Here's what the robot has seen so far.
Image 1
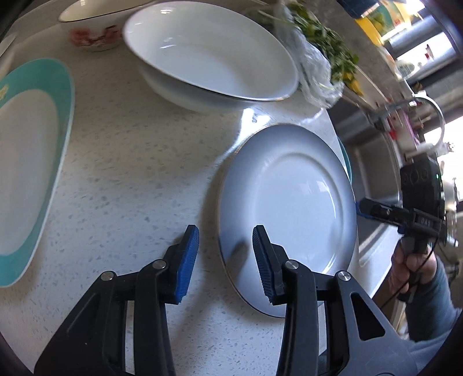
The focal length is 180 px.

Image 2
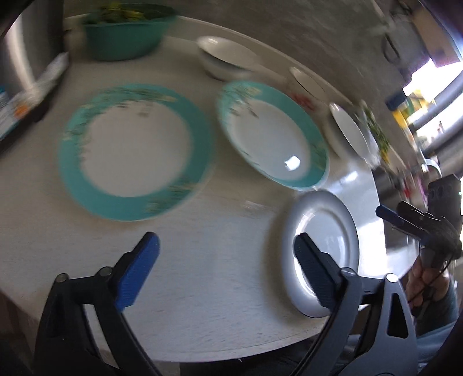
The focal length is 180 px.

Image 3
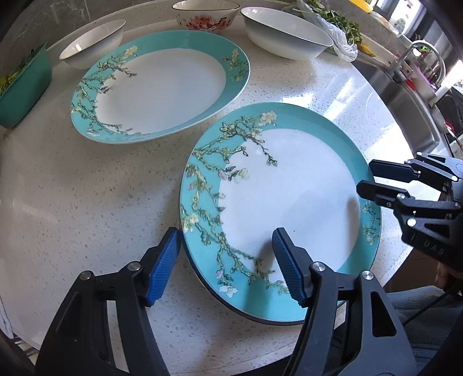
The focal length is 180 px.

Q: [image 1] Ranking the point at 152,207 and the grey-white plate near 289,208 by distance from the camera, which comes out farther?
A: grey-white plate near 289,208
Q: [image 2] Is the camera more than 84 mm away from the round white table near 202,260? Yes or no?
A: yes
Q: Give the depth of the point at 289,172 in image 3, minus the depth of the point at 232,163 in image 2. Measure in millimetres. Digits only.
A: -96
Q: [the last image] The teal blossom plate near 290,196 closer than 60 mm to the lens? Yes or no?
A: no
